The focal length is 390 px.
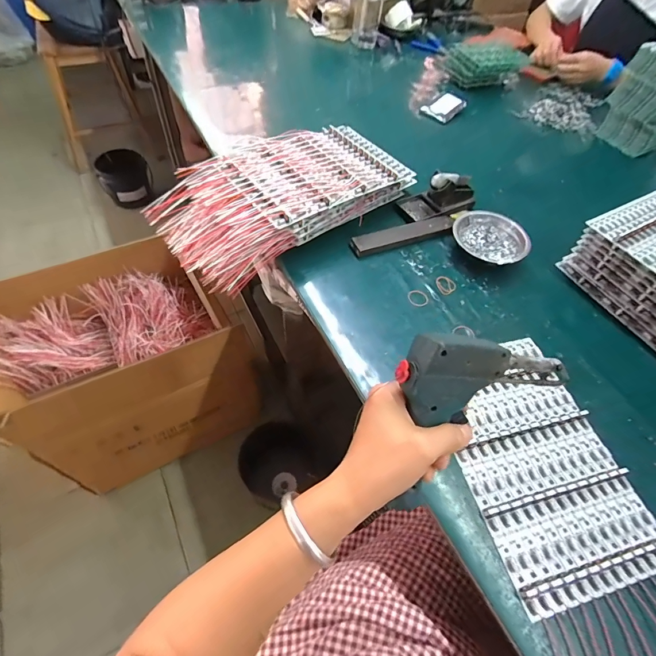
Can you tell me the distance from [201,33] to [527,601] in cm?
185.3

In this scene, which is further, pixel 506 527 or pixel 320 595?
pixel 320 595

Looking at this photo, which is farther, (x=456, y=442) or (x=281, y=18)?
(x=281, y=18)

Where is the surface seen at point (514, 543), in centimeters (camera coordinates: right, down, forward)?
(19.9, 23.0, 41.1)

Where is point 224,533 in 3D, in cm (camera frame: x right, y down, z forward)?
(-28.6, 56.6, 106.1)

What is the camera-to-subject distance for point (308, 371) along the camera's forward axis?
0.998 m

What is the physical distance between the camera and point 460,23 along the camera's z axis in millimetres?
1420

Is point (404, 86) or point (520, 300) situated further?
point (404, 86)

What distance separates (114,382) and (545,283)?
2.833ft

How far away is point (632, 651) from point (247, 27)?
190.8 cm

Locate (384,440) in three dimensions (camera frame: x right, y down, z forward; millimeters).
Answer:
(41, 82, 280)

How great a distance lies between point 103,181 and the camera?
163.6 centimetres

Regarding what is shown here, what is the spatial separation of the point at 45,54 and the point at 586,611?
89.70 inches

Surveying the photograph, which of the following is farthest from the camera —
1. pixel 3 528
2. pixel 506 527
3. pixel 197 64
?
pixel 197 64

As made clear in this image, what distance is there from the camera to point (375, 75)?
140.4 cm

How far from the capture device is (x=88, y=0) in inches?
56.56

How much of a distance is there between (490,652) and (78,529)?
3.356 ft

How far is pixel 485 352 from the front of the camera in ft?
0.975

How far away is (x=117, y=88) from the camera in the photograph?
5.433ft

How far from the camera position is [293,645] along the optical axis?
0.432 m

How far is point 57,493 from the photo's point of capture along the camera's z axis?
1.029 metres

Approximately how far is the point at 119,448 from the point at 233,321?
15.20 inches

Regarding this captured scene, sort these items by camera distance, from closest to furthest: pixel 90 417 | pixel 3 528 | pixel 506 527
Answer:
pixel 506 527 → pixel 90 417 → pixel 3 528
